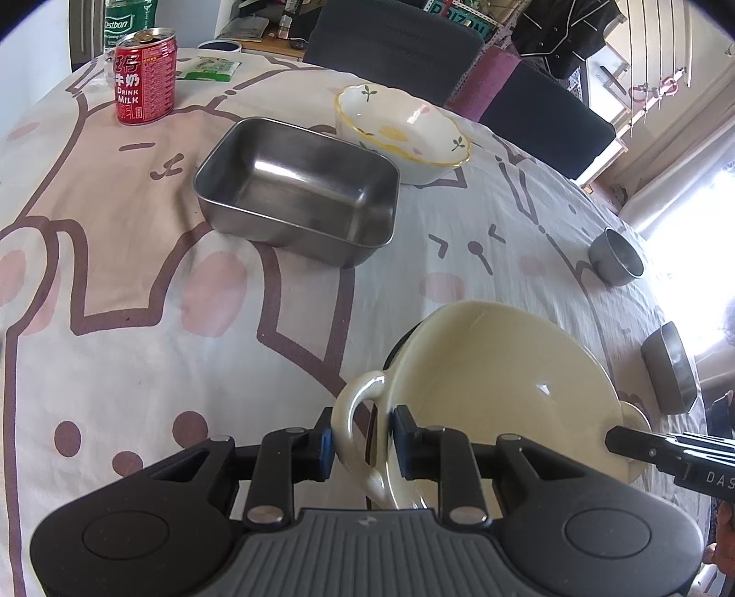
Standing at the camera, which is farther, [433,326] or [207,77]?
[207,77]

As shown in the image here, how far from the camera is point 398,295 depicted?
25.5cm

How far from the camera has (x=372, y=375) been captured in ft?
0.498

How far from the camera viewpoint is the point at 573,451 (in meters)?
0.190

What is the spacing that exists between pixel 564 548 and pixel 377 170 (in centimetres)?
27.1

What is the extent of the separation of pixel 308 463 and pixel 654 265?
83.1 centimetres

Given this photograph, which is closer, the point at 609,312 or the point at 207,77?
the point at 207,77

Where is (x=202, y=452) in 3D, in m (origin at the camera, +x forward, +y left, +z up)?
(0.083, 0.045, -0.032)

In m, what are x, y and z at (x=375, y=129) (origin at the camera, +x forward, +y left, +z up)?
(0.329, -0.011, 0.227)

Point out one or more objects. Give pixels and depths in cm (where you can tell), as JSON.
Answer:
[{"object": "flowered bowl", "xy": [400, 132], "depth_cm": 34.1}, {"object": "steel tray", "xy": [298, 188], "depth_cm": 26.4}, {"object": "cream bowl", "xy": [496, 390], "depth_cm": 20.7}, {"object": "tablecloth", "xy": [138, 284], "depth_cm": 18.6}, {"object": "milk can", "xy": [144, 76]}]

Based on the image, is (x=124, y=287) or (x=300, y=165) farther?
(x=300, y=165)

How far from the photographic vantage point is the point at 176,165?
230mm

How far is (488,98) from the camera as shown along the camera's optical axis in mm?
1349

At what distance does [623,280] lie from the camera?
1.255 ft

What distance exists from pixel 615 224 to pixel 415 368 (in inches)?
24.87

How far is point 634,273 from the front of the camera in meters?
0.400

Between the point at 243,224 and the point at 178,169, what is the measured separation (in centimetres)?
10.4

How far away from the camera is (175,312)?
0.622 feet
